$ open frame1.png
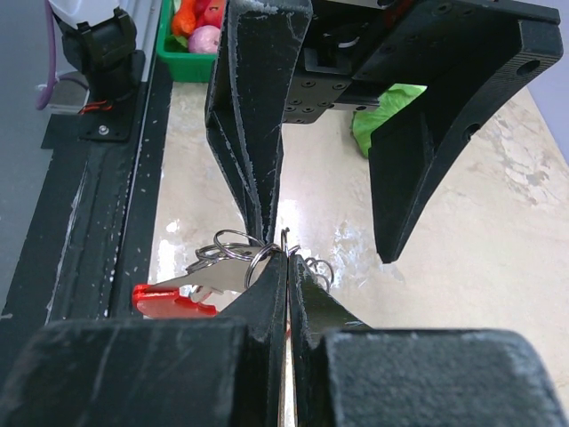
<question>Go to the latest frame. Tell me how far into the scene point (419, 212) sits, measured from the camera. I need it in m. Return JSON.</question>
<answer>{"result_m": 0.171}</answer>
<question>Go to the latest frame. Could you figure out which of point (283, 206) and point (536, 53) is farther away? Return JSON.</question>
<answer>{"result": "point (283, 206)"}</answer>
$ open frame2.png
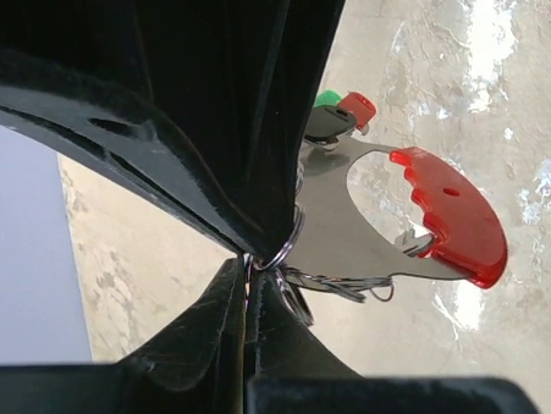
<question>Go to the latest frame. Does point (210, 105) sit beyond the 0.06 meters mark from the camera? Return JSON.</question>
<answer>{"result": true}</answer>
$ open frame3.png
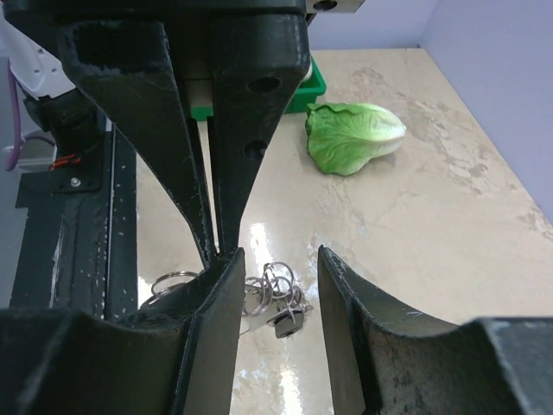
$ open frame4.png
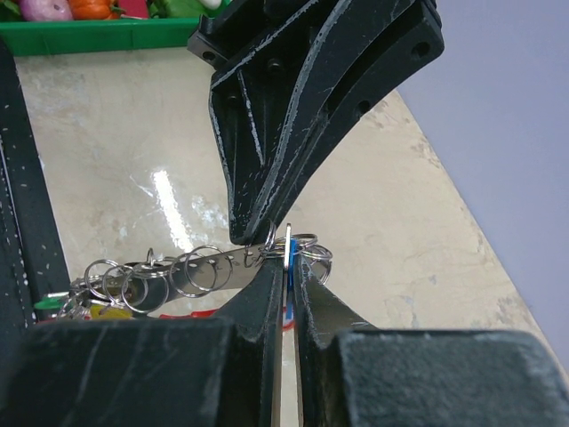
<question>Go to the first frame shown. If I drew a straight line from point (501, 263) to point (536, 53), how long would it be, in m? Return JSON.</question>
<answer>{"result_m": 0.475}</answer>
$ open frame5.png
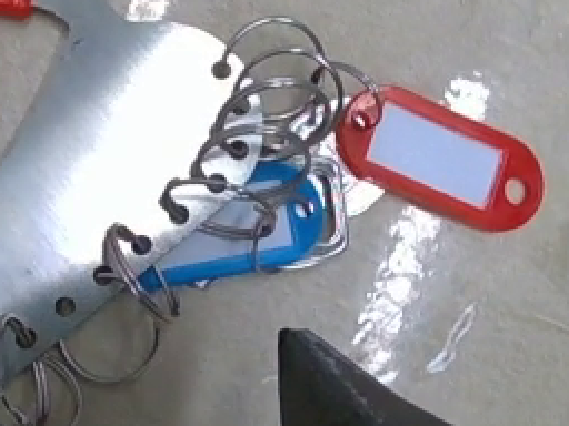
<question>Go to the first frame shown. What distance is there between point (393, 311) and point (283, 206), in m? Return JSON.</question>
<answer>{"result_m": 0.210}</answer>
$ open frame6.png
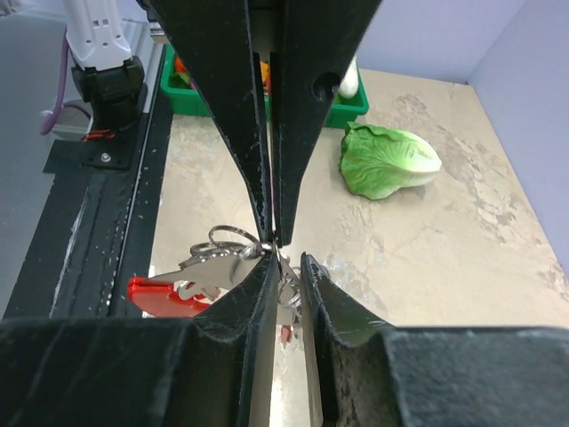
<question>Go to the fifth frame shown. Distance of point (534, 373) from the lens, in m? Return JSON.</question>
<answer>{"result_m": 0.204}</answer>
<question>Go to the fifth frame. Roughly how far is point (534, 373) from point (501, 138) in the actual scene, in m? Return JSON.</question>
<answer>{"result_m": 0.053}</answer>
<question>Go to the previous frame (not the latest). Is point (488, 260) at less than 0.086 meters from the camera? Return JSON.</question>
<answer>{"result": false}</answer>
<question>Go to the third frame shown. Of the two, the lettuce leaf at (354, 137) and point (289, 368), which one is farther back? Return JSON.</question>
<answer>{"result": "lettuce leaf at (354, 137)"}</answer>
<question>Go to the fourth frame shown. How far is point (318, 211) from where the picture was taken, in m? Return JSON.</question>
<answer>{"result_m": 0.591}</answer>
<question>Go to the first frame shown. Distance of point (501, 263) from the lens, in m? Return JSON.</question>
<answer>{"result_m": 0.516}</answer>
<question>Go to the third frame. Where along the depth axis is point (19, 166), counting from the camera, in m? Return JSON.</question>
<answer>{"result_m": 0.531}</answer>
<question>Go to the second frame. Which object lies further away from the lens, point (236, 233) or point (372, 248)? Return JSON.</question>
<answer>{"result": "point (372, 248)"}</answer>
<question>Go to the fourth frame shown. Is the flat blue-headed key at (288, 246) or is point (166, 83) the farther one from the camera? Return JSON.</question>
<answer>{"result": "point (166, 83)"}</answer>
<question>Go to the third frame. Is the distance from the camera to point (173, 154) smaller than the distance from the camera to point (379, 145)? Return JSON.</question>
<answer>{"result": true}</answer>
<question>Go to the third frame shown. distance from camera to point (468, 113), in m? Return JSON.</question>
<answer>{"result_m": 0.750}</answer>
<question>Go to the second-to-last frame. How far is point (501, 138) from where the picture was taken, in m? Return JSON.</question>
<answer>{"result_m": 0.203}</answer>
